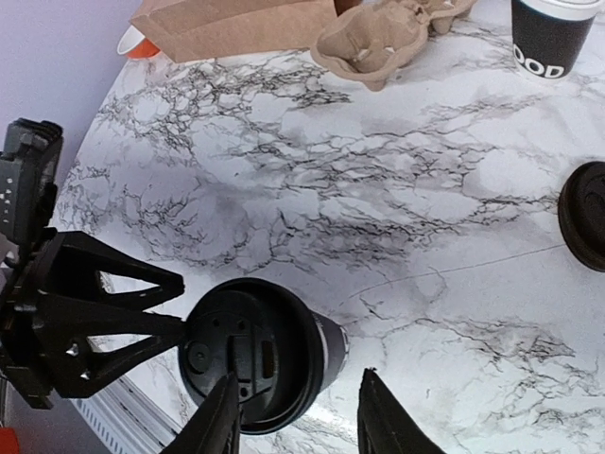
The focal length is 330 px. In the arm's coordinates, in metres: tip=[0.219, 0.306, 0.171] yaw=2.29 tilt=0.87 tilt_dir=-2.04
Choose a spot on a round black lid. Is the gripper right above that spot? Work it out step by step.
Round black lid: at (579, 221)
Going straight down, the gripper lands at: (381, 353)
Offset right in the image ≈ 0.166 m
Offset up in the image ≈ 0.075 m
Image right, in the arm's axes = (cos(yaw), sin(yaw)) = (cos(2.29), sin(2.29)) = (-0.659, 0.752)
Image up, in the arm's axes = (-sin(yaw), cos(yaw)) = (-0.752, -0.659)
Move = offset right · image right + offset up · image up = 0.166 · (-0.659, 0.752) + 0.075 · (-0.752, -0.659) = (-0.166, 0.075) m
Goal = tip + move = (0.219, 0.306) + (-0.166, 0.075) = (0.053, 0.381) m
Length of the move = √((-0.166)² + 0.075²) = 0.182 m
Lined up (within 0.02 m)? 0.182 ≥ 0.02, so no
